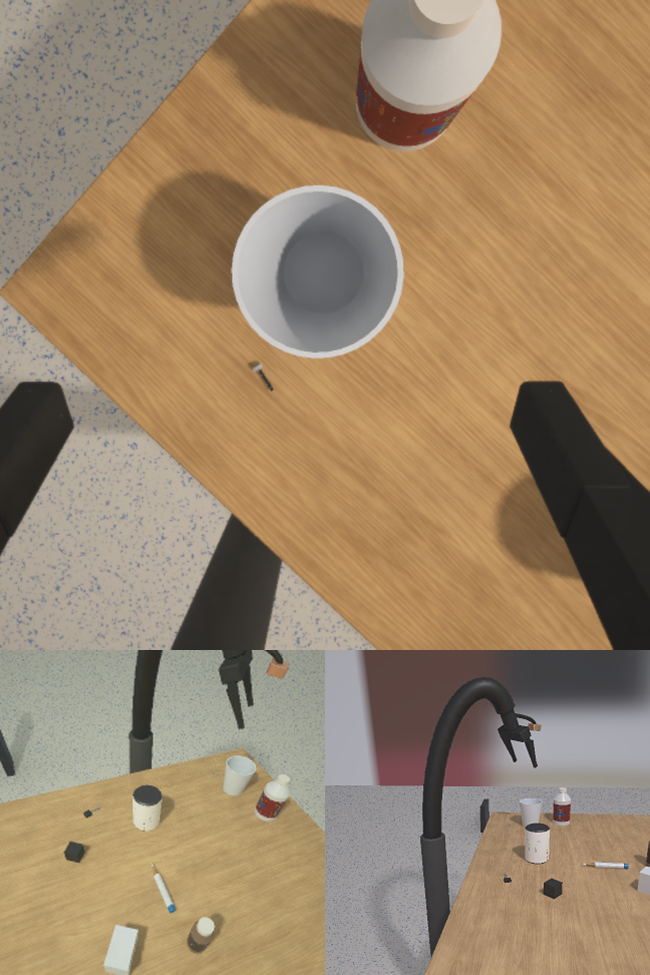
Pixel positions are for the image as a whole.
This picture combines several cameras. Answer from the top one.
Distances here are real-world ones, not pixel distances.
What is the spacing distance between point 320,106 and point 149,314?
0.189m

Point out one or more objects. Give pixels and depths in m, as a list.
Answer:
- bottle (421,66): 0.241 m
- cup (318,271): 0.361 m
- bolt (263,377): 0.369 m

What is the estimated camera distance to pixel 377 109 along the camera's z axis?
0.292 meters

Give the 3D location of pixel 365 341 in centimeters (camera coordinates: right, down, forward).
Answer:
(2.1, 0.8, 26.9)

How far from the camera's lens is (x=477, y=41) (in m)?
0.238

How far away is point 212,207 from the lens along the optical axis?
36.3 centimetres

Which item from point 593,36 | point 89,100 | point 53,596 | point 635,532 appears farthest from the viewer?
point 53,596

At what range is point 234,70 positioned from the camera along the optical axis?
13.90 inches

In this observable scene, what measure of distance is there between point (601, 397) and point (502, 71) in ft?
0.765

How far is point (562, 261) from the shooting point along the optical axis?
36.0cm

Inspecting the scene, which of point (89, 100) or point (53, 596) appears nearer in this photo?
point (89, 100)

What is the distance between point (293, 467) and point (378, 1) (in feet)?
0.968

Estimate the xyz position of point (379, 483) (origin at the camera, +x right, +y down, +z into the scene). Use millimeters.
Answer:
(40, 116, 380)

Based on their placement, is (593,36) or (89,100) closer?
(593,36)

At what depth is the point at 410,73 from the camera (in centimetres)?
24.6

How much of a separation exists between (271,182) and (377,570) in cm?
29.3

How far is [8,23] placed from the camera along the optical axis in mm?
1215

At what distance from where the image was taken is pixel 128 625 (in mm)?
1364
